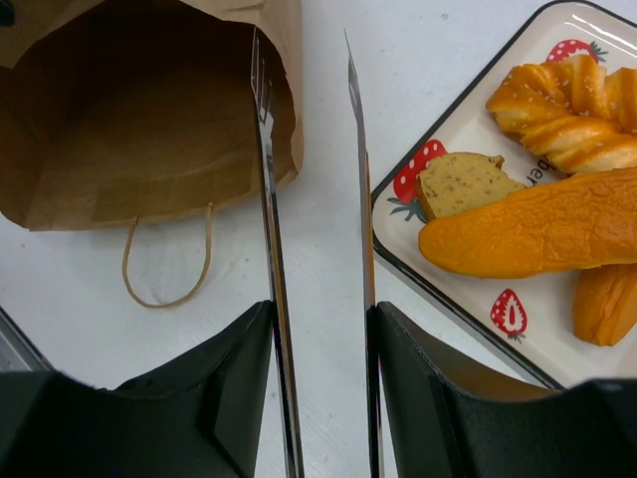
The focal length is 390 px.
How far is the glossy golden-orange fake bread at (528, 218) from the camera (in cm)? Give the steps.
Actual span ≈ 6.2 cm
Edges: (525, 188), (536, 274)
Span in the image = √((536 − 525)² + (274 − 188)²) = 87 px
Distance = focal length × actual span / span in the image = 390 × 6.2 / 87 = 27.8 cm
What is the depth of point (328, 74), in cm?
42.7
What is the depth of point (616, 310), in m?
0.281
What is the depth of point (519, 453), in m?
0.049
